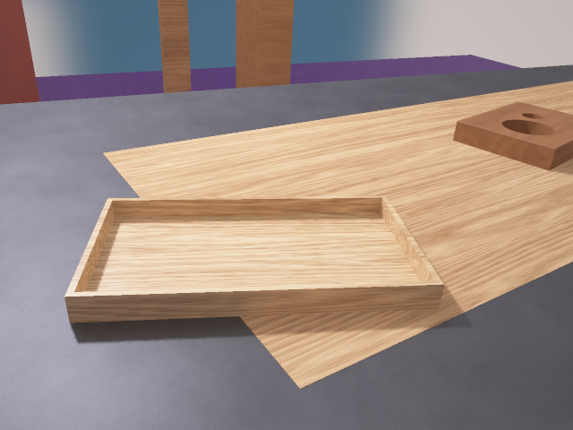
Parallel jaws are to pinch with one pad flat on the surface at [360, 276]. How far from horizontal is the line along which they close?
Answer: 90 degrees.
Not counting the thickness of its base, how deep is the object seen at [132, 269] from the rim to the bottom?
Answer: 1.1 centimeters.
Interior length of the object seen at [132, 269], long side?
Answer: 15.9 centimeters.
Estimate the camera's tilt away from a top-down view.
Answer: 62 degrees.
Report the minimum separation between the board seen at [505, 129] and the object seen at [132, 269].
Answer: 16.8 centimeters.
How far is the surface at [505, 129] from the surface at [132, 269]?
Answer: 33.4 centimeters.
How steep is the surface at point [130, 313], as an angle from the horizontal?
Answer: 90 degrees.
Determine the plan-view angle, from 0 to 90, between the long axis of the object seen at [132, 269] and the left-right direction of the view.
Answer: 7 degrees.
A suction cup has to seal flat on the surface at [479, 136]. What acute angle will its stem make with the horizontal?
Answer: 0 degrees.
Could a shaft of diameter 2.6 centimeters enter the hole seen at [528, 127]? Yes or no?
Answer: Yes.
